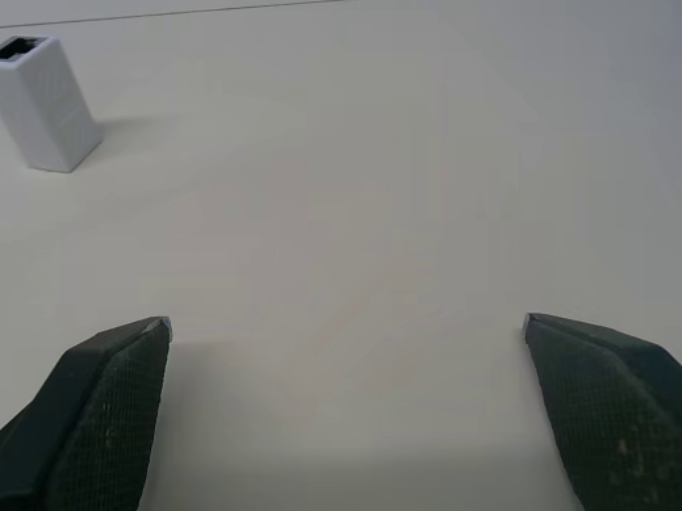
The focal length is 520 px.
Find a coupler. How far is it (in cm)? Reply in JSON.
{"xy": [36, 104], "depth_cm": 13.7}
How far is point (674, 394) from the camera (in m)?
0.064
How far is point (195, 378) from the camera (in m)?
0.100
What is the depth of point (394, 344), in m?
0.105
